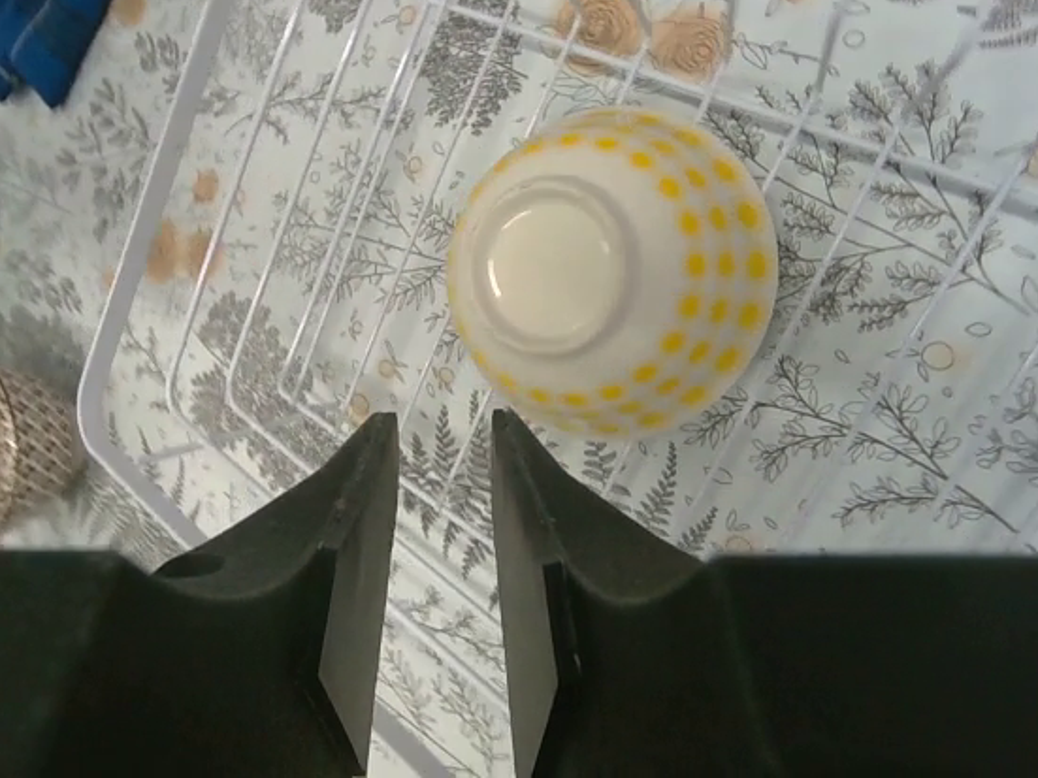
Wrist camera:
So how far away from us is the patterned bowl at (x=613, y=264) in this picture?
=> 8.6 in
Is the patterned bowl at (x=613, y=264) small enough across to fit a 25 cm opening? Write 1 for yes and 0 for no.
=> 1
